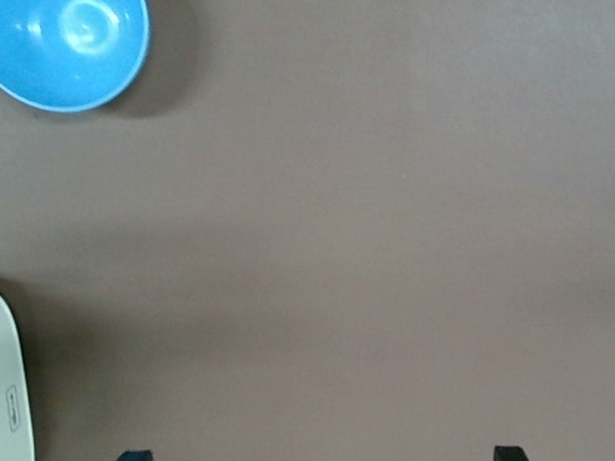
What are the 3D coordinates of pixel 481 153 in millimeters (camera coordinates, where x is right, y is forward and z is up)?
(156, 501, 69)

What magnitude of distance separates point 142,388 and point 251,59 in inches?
12.63

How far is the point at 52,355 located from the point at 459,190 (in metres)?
0.407

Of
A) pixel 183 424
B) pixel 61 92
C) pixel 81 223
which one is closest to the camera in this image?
pixel 61 92

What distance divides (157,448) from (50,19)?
39.8 cm

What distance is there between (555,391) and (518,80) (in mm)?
304

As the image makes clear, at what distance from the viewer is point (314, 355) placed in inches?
21.42

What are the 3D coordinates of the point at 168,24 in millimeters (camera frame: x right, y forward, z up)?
(-114, 492, 172)

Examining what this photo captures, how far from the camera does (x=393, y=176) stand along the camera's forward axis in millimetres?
508

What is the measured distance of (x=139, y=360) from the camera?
551mm

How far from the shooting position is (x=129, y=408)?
56.1 cm

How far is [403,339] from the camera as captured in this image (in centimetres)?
53.8

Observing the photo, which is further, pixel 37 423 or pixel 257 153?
pixel 37 423

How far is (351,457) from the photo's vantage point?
564mm

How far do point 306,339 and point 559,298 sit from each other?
24.6 cm

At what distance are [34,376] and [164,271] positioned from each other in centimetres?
16.2

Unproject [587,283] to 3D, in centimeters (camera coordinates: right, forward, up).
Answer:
(26.8, 52.1, -5.1)

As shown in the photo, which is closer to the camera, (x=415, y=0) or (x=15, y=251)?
(x=415, y=0)

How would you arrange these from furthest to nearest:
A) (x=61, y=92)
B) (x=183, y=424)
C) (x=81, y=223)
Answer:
(x=183, y=424) > (x=81, y=223) > (x=61, y=92)

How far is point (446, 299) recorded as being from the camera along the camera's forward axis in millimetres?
529

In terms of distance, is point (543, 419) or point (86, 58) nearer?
point (86, 58)

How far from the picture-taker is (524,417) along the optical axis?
550 millimetres

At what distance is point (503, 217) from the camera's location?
0.512 metres
